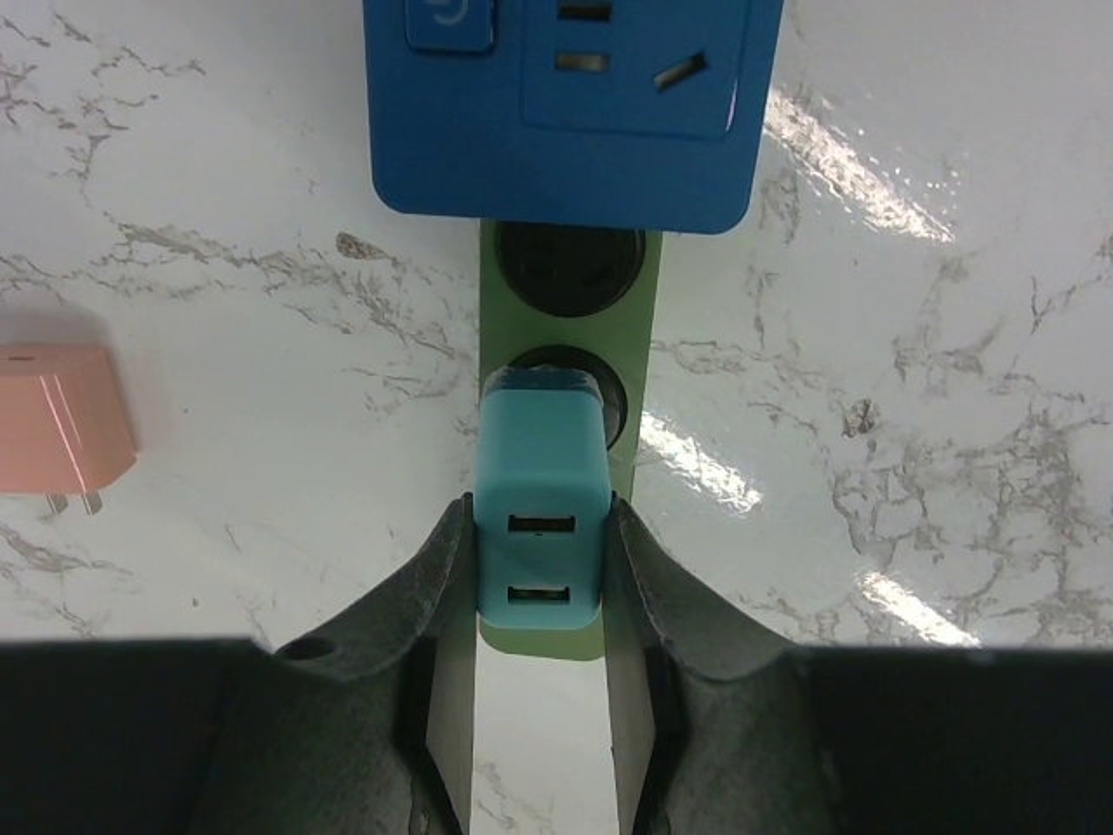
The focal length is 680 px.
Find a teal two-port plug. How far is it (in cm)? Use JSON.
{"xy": [543, 479], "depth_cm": 12.5}
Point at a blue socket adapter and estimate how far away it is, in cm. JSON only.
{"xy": [539, 112], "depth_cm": 9.9}
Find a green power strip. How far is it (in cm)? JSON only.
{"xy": [515, 329], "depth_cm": 17.9}
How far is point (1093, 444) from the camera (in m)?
0.210
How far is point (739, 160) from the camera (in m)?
0.100
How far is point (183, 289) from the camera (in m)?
0.212
